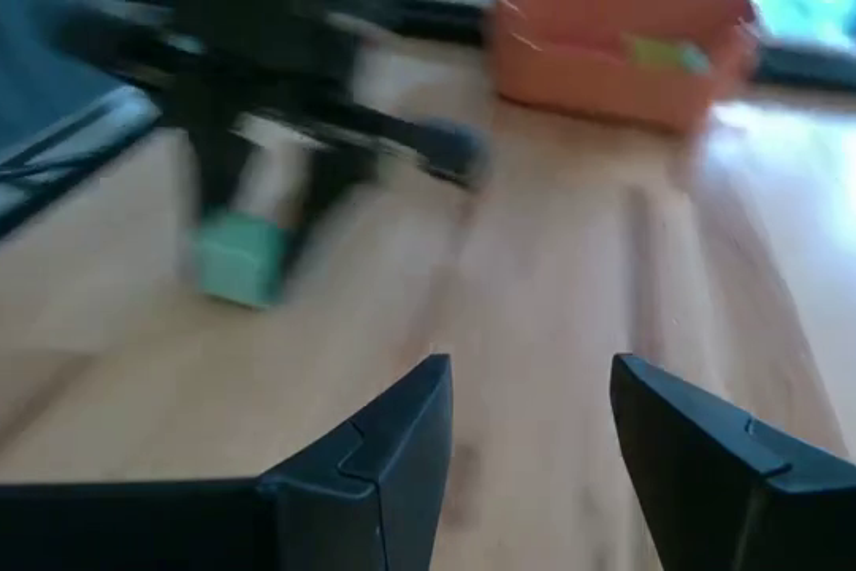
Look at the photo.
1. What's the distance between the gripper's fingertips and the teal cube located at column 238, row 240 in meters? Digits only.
0.172
